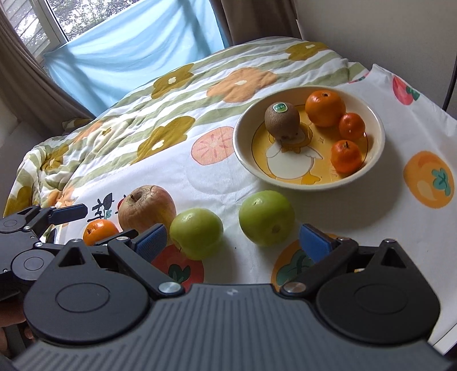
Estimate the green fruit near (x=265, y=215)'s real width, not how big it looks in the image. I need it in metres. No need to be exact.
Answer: That'd be about 0.05 m.
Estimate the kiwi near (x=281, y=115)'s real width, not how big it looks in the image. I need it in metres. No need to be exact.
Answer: That'd be about 0.05 m.
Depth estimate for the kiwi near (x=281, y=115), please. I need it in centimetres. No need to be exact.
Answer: 26 cm or so.
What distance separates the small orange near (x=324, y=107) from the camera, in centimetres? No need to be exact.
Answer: About 25 cm from the camera.
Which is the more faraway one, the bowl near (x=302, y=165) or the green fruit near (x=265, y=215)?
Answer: The bowl is more distant.
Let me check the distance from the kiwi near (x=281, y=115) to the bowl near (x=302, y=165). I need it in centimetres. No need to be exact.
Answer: 7 cm
